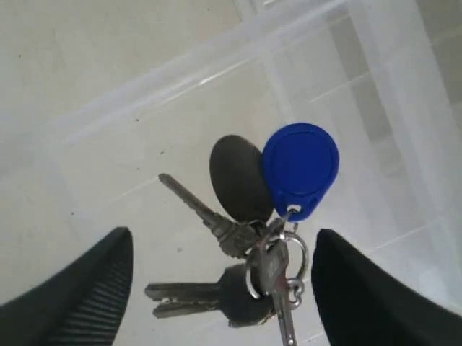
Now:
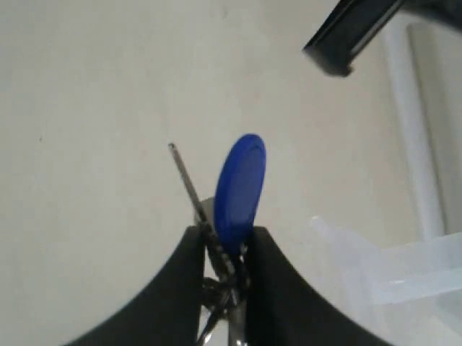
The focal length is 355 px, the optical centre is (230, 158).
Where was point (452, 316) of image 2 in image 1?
[358, 203]
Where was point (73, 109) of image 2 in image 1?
out of view
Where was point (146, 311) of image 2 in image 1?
on the gripper
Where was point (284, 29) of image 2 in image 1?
out of view
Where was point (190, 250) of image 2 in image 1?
on the gripper
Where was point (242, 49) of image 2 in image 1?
out of view
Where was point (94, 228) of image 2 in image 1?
out of view
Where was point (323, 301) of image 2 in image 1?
on the gripper
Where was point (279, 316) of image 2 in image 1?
on the gripper
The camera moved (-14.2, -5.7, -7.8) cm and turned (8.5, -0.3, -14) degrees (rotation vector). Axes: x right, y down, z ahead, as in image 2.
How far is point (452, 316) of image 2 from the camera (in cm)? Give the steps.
In image 1: (358, 203)
Lens distortion: small
With the camera's turn undone = (358, 203) rotated by (-8.5, 0.3, 14) degrees = (343, 289)
Shift in x = 343 − 452 = -109 px
Pixels from centre = 343 − 230 = 113 px
Depth = (focal length × move right − pixels from centre × move ahead) / shift = (355 × (-14.2) − 113 × (-7.8)) / (-109) = (-5041 − (-881.4)) / (-109) = -4159.6 / (-109) = 38.2 cm
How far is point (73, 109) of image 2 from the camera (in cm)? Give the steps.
In image 1: out of view, so can't triangulate
Depth ≈ 32.1 cm
